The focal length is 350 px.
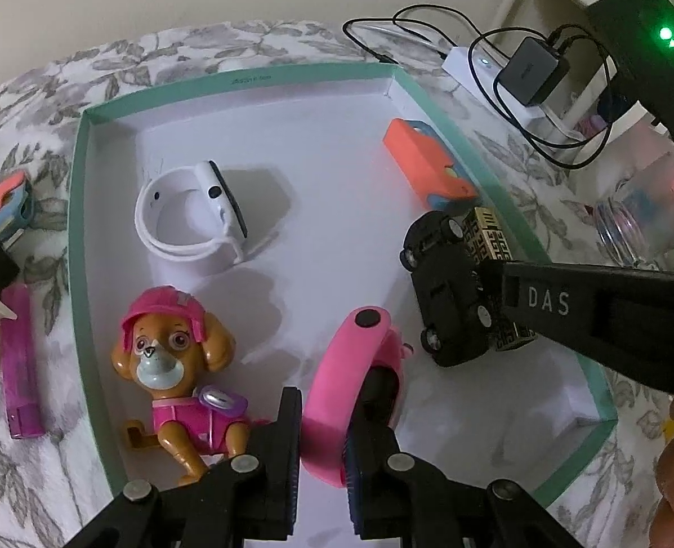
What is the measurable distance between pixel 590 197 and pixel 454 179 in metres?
0.227

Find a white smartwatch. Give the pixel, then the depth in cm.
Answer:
(193,215), 16.8 cm

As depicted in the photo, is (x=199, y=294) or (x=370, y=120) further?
(x=370, y=120)

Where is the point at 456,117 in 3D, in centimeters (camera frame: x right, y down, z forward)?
(10.5, -13.8, 27.0)

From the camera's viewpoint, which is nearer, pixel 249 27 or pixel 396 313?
pixel 396 313

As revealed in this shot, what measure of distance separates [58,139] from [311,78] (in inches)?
7.57

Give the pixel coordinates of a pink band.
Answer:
(346, 373)

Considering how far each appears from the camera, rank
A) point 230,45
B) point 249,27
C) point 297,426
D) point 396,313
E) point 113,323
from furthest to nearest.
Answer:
point 249,27, point 230,45, point 396,313, point 113,323, point 297,426

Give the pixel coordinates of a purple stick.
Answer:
(19, 361)

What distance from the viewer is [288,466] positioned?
0.072 m

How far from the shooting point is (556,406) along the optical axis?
161mm

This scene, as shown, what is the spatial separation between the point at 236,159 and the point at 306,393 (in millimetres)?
137

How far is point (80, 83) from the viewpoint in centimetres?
21.3

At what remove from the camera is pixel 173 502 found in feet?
0.190

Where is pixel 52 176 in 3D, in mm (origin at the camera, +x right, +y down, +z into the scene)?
(-185, -71, 165)

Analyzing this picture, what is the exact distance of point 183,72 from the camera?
22.3 cm

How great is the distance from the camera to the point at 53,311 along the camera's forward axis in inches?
5.11

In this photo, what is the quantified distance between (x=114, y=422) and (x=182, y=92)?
0.640 ft

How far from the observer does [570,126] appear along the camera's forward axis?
319 millimetres

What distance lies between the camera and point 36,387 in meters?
0.110
